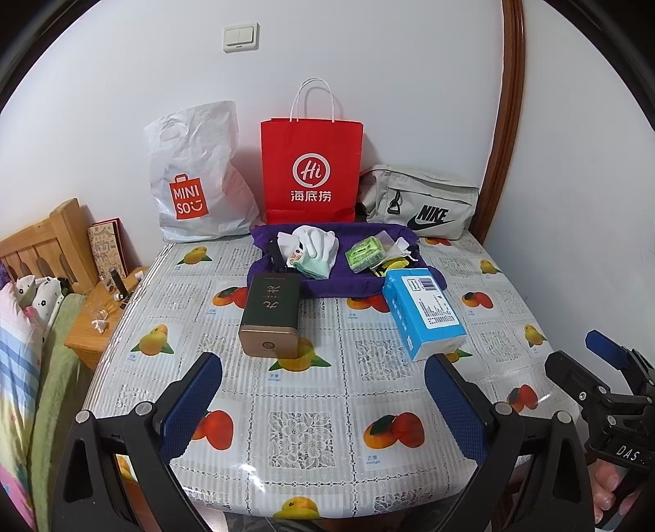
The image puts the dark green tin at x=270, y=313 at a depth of 0.34 metres.
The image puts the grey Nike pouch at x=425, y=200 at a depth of 0.59 metres.
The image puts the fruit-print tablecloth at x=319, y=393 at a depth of 0.32 metres.
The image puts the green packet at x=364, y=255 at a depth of 0.49 metres.
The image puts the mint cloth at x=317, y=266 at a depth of 0.49 metres.
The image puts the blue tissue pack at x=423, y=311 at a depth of 0.36 metres.
